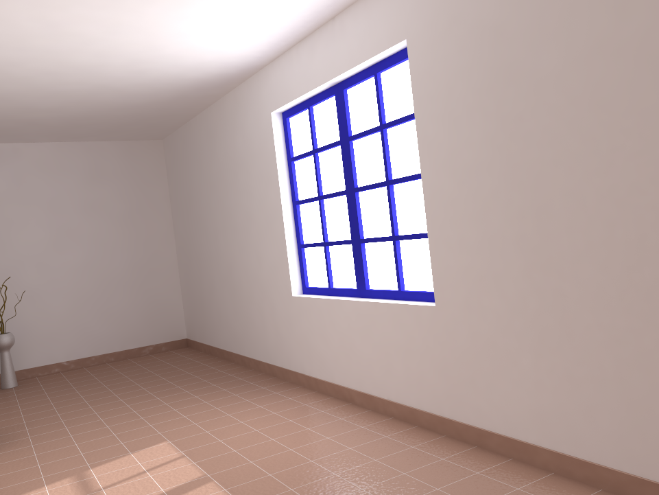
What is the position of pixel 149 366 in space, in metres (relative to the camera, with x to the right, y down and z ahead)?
(-1.87, 1.24, 6.31)

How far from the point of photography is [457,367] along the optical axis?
10.4 feet

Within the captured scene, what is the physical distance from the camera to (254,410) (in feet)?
13.8

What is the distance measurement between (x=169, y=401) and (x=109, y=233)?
9.47ft

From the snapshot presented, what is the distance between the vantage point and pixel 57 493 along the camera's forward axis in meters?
3.11

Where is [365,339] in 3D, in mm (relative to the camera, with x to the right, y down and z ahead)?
(230, 592, 3912)

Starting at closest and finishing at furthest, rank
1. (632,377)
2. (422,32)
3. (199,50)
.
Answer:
(632,377) < (422,32) < (199,50)

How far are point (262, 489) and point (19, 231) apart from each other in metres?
4.88

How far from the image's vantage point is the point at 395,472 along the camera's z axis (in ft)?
9.45

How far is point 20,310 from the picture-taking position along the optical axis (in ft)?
21.2

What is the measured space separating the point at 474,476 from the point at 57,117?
15.7 ft

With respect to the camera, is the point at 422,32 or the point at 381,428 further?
the point at 381,428

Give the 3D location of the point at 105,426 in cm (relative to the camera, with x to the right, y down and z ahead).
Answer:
(-157, 125, 427)

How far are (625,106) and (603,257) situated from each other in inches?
22.6

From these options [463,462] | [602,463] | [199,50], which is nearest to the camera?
[602,463]

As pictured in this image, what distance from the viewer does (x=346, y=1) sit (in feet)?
11.7

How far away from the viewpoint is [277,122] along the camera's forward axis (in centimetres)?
474

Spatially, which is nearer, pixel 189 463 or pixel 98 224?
pixel 189 463

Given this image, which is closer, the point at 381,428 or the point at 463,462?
the point at 463,462

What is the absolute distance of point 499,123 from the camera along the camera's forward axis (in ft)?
9.00

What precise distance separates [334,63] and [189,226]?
11.3 ft

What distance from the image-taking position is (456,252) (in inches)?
121

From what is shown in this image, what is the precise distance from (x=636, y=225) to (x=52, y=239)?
6.07 m
